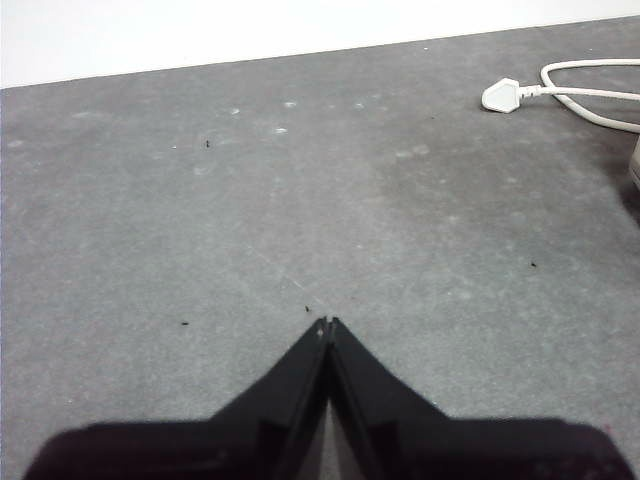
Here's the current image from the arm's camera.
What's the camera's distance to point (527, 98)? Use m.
0.504 m
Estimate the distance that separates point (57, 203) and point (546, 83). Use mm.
528 mm
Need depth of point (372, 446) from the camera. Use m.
0.069 m
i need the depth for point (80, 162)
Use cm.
45.5 cm
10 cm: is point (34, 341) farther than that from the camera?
yes
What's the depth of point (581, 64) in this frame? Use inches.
22.6 in
